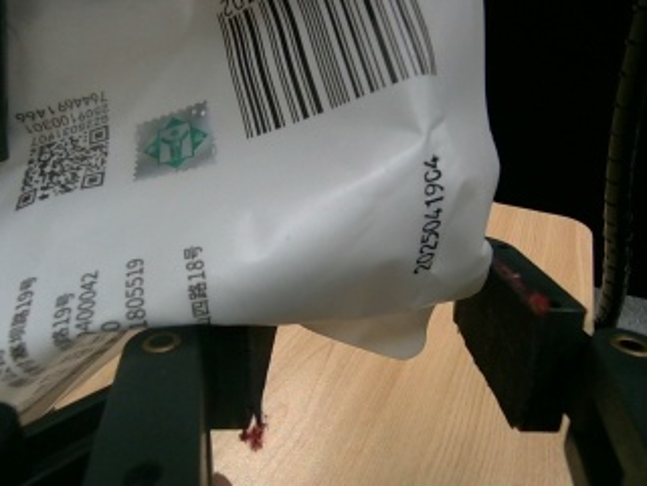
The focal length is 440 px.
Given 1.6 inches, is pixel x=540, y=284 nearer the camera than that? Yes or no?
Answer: no
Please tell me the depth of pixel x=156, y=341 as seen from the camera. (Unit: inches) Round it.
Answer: 3 inches
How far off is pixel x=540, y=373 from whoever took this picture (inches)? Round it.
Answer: 3 inches
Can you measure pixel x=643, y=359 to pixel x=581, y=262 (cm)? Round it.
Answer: 29 centimeters
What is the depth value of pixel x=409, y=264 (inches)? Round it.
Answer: 3 inches
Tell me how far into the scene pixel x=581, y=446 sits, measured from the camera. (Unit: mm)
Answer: 69 millimeters
